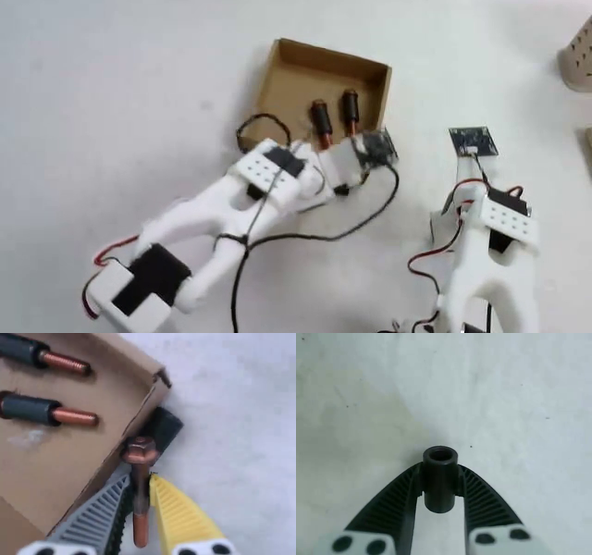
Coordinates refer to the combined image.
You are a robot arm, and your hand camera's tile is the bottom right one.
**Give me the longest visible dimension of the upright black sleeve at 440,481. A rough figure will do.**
About 42mm.

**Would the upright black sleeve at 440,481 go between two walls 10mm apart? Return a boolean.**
false

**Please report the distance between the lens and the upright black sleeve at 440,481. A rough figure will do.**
The depth is 120mm.

